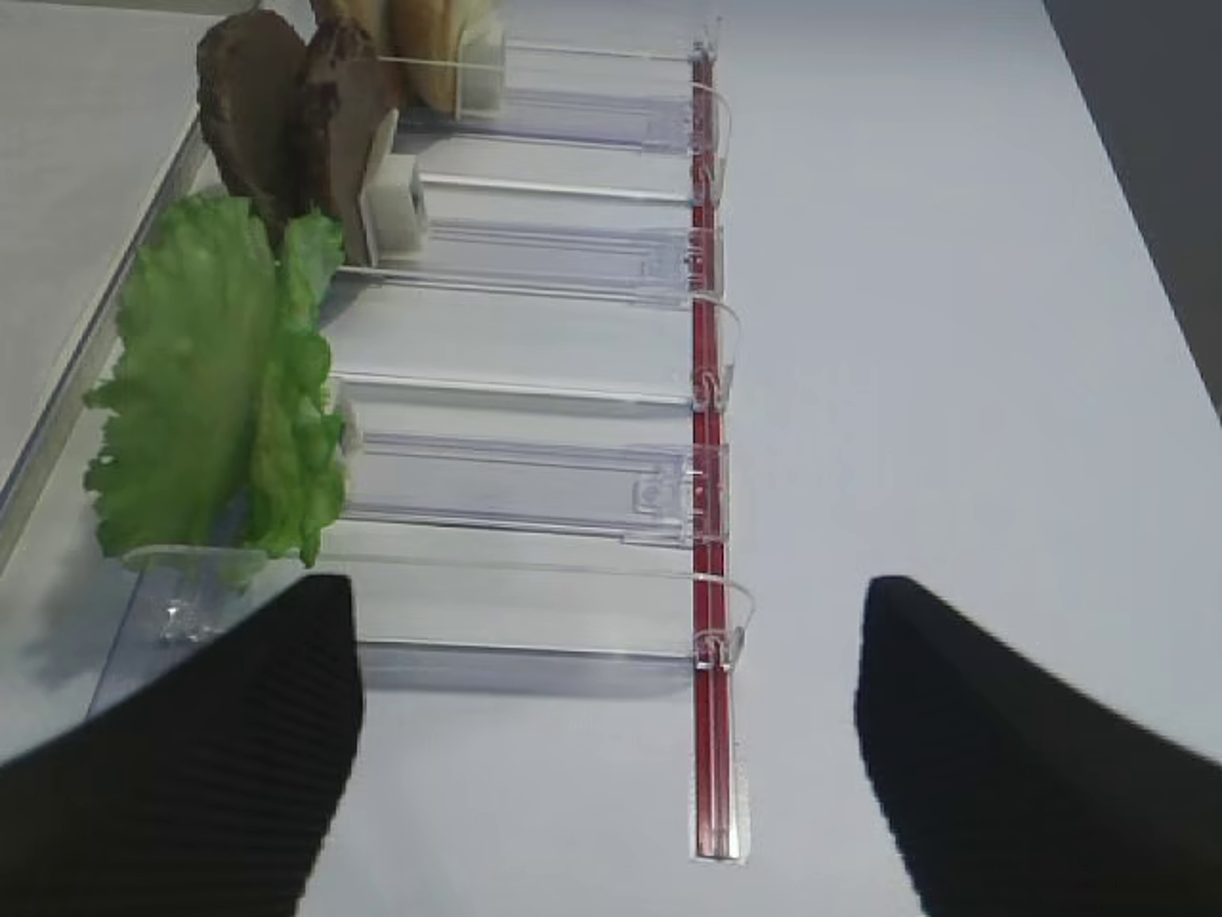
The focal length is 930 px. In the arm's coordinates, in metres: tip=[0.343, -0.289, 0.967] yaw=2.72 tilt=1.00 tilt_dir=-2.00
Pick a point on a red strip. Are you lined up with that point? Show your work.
Red strip: pixel (713, 575)
Where the gripper would land, going straight down: (600, 872)
Gap right in the image ~ 0.037 m
Gap up in the image ~ 0.090 m
Image right, in the arm's axes = (cos(yaw), sin(yaw)) = (cos(2.72), sin(2.72)) = (-0.912, 0.409)
Image up, in the arm's axes = (-sin(yaw), cos(yaw)) = (-0.409, -0.912)
Move = gap right * image right + gap up * image up = 0.037 * (-0.912, 0.409) + 0.090 * (-0.409, -0.912) = (-0.071, -0.067) m
New position = tip + move = (0.343, -0.289) + (-0.071, -0.067) = (0.272, -0.356) m
Distance to move = sqrt((-0.071)**2 + (-0.067)**2) = 0.098 m
Lined up (within 0.02 m)? 0.098 >= 0.02, so no
